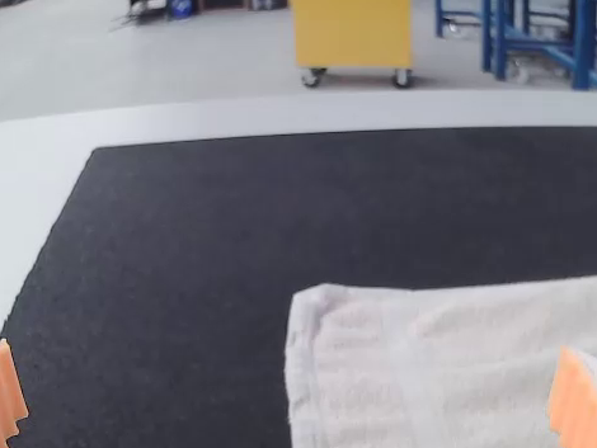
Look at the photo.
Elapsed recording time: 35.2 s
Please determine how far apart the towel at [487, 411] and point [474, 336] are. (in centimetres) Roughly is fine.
8
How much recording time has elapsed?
35.2 s
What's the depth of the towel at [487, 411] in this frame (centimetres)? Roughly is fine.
40
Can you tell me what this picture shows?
A white towel lies on a dark mat on a pale surface, with orange gripper fingers at the edges and a yellow wheeled object and blue frames in the background.
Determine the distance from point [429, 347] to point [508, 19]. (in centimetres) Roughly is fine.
415
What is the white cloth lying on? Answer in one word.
Mat
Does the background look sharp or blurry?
The background looks a bit blurry.
